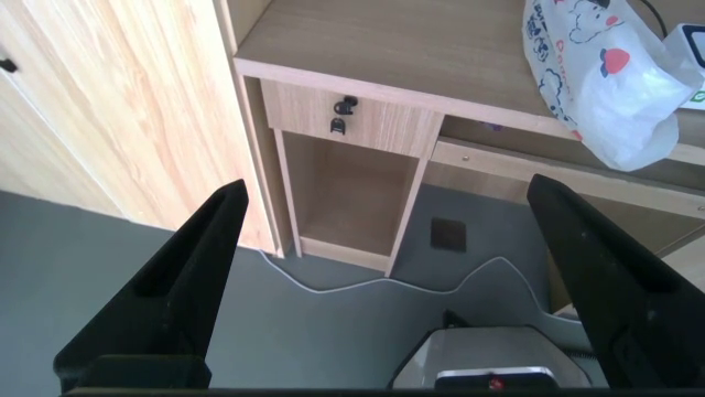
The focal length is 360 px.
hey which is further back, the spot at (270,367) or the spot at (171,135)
The spot at (270,367).
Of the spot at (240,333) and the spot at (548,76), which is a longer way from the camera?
The spot at (240,333).
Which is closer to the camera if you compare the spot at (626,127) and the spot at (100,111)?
The spot at (626,127).
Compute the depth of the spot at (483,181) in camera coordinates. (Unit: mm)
1169 mm.
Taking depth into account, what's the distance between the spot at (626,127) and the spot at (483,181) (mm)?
796 mm.
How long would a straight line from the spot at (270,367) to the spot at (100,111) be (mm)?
678 mm.
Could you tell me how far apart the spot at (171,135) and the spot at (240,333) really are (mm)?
543 mm.
